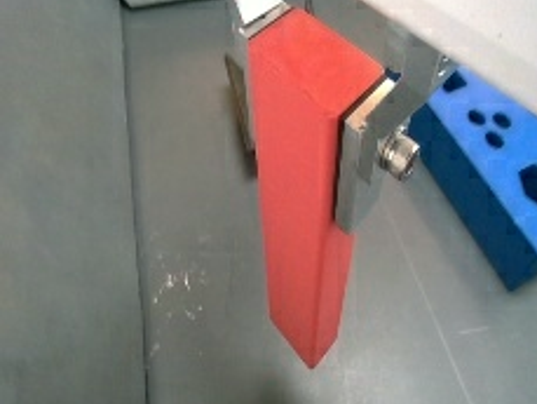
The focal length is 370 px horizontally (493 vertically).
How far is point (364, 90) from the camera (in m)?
0.11
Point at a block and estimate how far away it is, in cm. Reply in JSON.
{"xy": [306, 76], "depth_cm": 11.2}
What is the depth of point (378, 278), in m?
0.35
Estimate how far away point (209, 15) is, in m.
0.52
